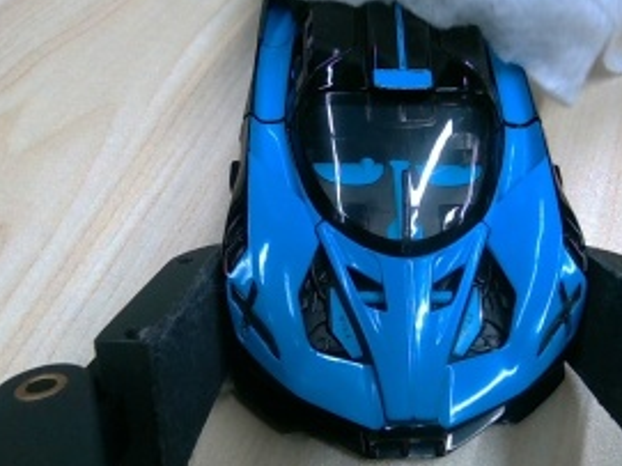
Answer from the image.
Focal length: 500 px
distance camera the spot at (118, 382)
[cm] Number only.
6.3
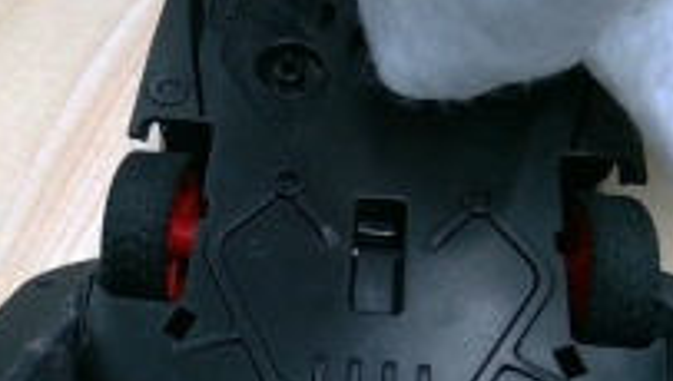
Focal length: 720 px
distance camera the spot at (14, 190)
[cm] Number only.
13.4
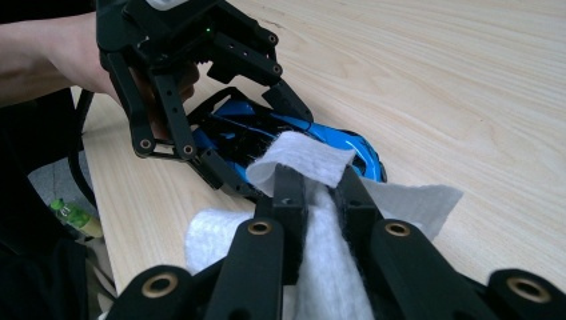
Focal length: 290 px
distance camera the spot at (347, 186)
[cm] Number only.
8.9
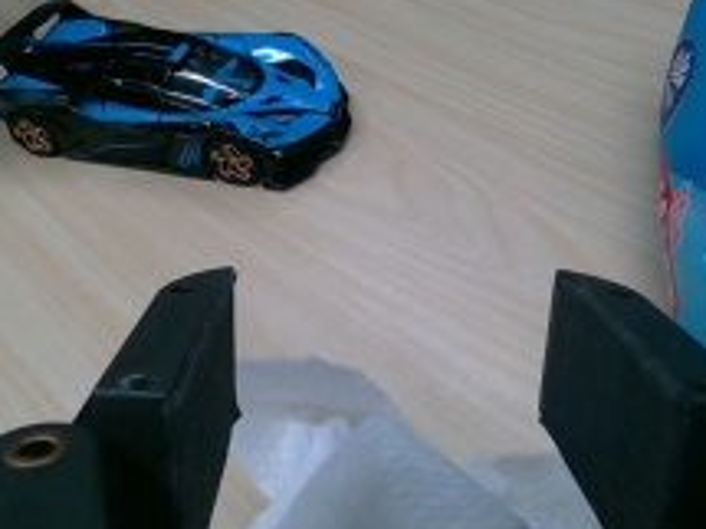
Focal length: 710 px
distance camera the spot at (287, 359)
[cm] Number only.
21.2
